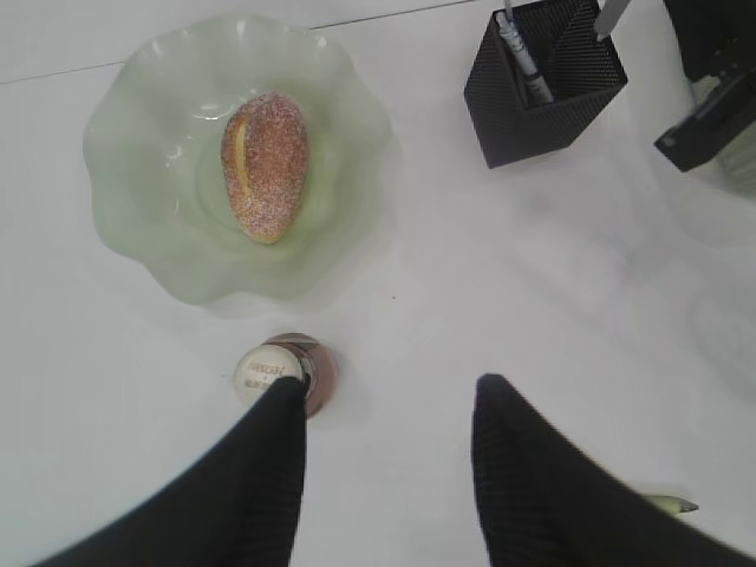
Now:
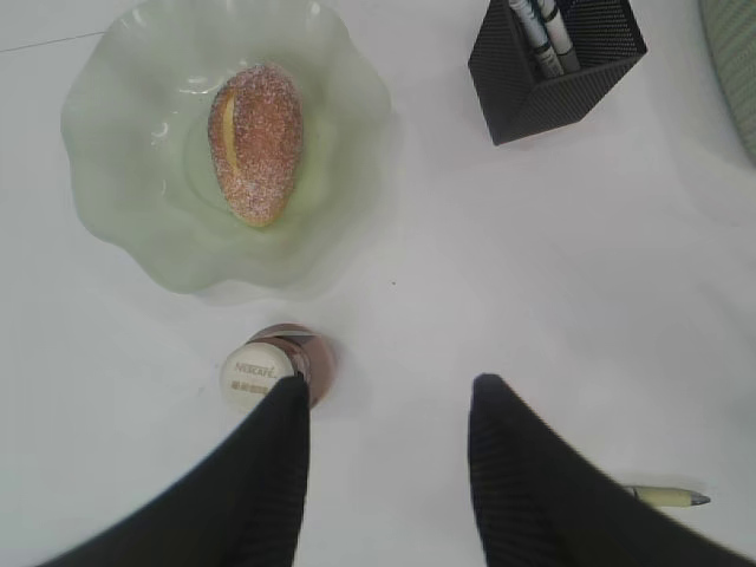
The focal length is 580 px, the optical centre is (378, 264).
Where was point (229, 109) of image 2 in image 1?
[241, 133]
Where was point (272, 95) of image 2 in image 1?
[281, 120]
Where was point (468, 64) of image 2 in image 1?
[463, 92]
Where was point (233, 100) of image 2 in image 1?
[244, 125]
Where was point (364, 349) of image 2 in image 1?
[365, 360]
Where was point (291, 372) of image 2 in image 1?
[299, 373]
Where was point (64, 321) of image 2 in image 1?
[79, 333]
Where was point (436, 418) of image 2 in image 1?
[434, 427]
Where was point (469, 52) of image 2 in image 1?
[465, 81]
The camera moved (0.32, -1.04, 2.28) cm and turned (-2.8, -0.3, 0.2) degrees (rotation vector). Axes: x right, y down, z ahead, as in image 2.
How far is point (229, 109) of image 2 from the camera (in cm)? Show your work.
Match in image 1: (241, 133)
Lens distortion: small
Corrected for the turn = (241, 133) rotated by (2.8, 0.3, -0.2) degrees = (242, 104)
Shift in x = 242 - 229 = 13 px
Pixels from centre = 242 - 378 = -136 px
Depth = (focal length × move right - pixels from centre × move ahead) / shift = (580 × 0.32 - (-136) × 2.28) / 13 = (185.6 - (-310.08)) / 13 = 495.68 / 13 = 38.1 cm
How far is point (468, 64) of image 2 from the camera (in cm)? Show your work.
Match in image 1: (463, 92)
Lens distortion: small
Corrected for the turn = (463, 92) rotated by (2.8, 0.3, -0.2) degrees = (467, 60)
Shift in y = 60 - 64 = -4 px, too small to triangulate
Depth by eye ≈ 46.2 cm
